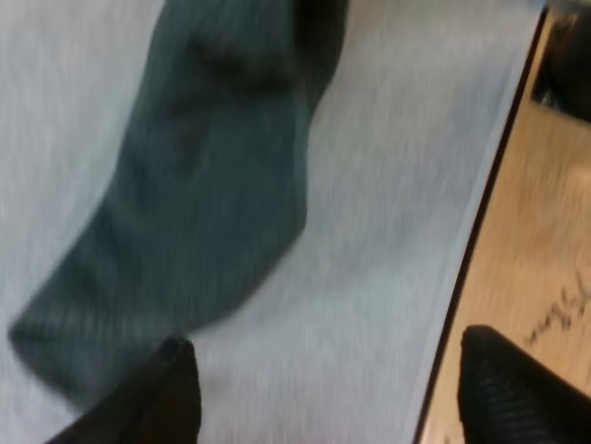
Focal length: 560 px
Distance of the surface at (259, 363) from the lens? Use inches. The surface at (259, 363) sits about 13.7 in away.
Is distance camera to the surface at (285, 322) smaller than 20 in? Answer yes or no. Yes
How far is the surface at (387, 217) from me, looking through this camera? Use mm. Approximately 385 mm.
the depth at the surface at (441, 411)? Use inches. 13.6 in, roughly.
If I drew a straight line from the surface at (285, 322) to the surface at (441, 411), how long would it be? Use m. Straight line: 0.109 m.
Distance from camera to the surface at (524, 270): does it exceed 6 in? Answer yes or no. Yes
